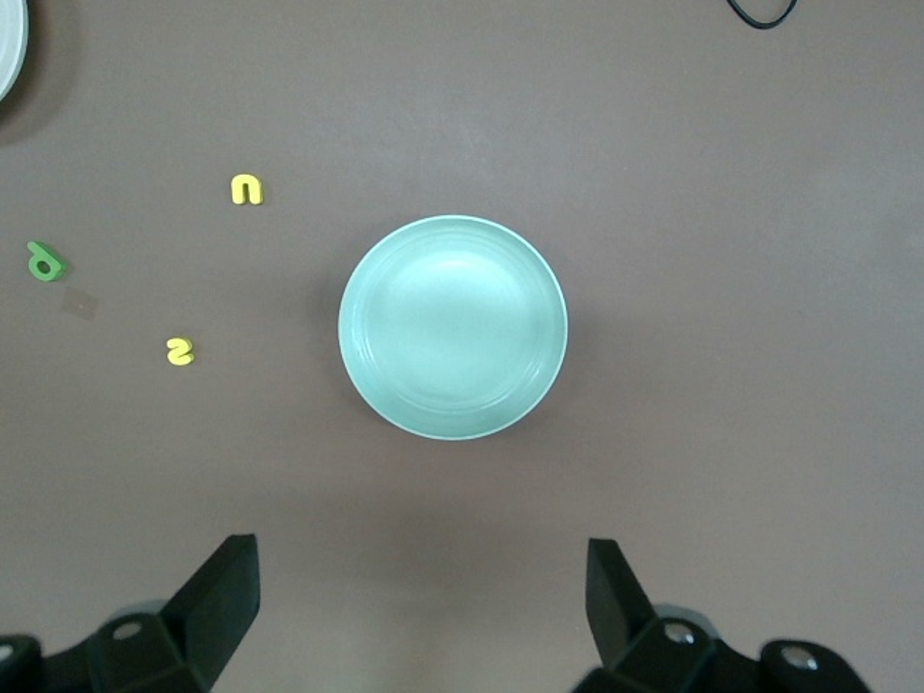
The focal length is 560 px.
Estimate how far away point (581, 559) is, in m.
0.568
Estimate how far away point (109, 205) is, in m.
0.478
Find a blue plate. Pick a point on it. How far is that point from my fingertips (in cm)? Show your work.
Where the fingertips would meet: at (428, 552), depth ≈ 16.4 cm
Blue plate: at (454, 314), depth ≈ 50.2 cm
Ahead = object depth - fingertip depth = 50.2 - 16.4 = 33.8 cm
Right of the fingertips ≈ 0.0 cm
Down from the fingertips ≈ -9.1 cm
Distance = √(ahead² + right² + down²) = √(33.8² + 0.0² + (-9.1)²) = 35.0 cm
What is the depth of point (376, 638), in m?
0.585
